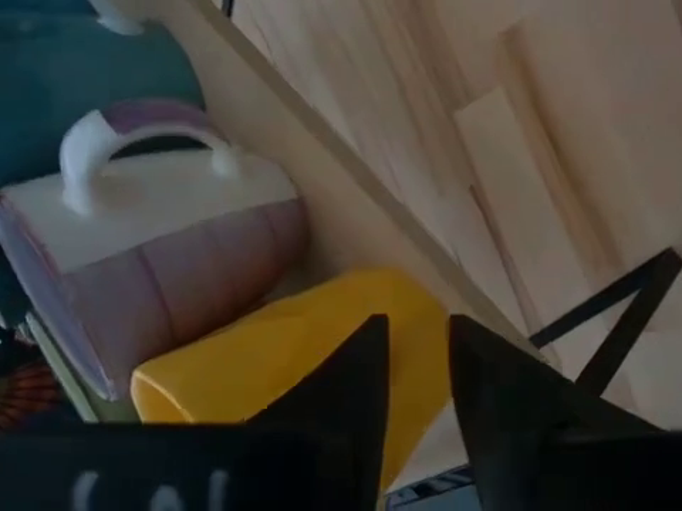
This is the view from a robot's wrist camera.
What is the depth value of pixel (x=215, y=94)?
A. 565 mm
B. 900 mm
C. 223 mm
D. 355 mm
C
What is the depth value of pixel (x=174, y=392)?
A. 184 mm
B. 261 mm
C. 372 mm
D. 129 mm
D
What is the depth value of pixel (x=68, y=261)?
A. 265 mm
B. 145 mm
B
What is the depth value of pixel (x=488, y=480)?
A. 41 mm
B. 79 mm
B
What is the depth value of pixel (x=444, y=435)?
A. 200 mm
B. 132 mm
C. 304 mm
A
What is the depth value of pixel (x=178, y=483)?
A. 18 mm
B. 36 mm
B
